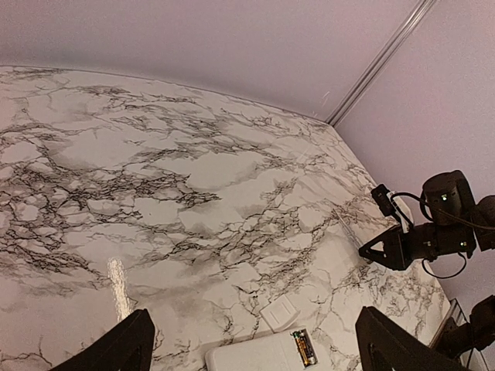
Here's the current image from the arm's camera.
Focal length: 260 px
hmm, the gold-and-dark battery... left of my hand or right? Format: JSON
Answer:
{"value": "right"}
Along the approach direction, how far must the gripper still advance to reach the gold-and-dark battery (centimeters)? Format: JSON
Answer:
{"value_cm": 10.1}
